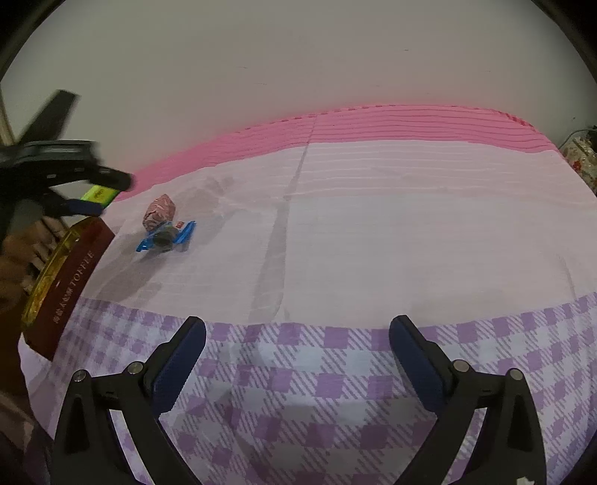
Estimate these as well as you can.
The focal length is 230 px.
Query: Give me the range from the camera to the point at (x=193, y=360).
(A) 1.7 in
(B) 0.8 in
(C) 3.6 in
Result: C
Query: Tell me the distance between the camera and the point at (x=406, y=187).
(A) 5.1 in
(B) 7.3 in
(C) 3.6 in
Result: B
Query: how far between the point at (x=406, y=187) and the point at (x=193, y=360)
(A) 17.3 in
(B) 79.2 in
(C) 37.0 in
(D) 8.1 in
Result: D
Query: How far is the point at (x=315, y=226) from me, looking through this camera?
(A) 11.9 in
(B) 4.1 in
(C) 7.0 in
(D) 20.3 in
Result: C
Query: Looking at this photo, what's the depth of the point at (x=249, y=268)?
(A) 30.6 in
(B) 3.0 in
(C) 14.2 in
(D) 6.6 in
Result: D
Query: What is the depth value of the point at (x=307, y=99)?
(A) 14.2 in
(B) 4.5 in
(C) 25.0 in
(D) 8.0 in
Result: A
